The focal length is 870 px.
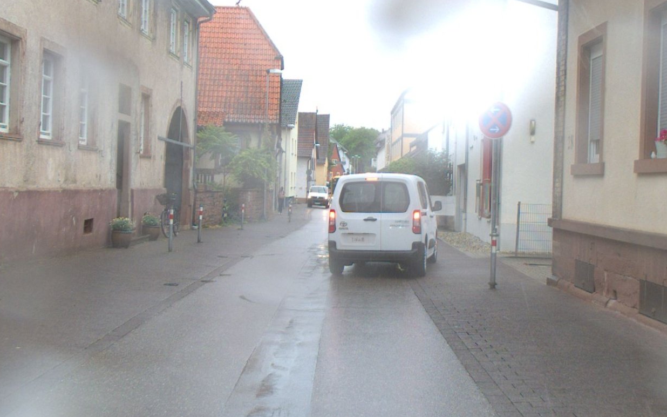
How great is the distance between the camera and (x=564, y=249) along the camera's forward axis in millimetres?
14099

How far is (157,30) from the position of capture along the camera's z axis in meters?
23.5

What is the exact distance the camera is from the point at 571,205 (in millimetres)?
13859

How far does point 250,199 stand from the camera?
36308 mm

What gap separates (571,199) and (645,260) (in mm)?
3401

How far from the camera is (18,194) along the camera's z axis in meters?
13.8

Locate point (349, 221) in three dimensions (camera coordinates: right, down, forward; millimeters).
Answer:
(287, 223, 15454)

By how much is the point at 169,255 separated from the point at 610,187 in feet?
31.5

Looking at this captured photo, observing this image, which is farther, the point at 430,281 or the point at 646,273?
the point at 430,281

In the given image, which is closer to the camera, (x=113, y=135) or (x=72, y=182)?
(x=72, y=182)

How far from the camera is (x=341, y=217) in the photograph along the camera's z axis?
1551 centimetres

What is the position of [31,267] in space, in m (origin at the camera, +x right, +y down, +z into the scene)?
(-5.00, 0.92, 14.47)

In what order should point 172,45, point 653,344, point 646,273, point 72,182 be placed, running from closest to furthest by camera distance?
point 653,344, point 646,273, point 72,182, point 172,45

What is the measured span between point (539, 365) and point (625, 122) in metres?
4.78

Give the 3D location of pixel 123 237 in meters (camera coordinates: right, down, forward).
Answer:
(-4.55, 0.59, 18.97)

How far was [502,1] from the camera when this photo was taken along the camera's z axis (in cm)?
2328

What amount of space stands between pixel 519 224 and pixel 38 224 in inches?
509

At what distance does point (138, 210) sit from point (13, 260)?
785 cm

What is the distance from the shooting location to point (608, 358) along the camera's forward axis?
27.3 feet

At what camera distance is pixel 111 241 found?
1915 cm

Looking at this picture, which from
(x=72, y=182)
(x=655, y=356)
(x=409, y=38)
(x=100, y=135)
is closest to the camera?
(x=655, y=356)

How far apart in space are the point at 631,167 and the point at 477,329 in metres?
3.25

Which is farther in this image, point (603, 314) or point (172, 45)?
point (172, 45)
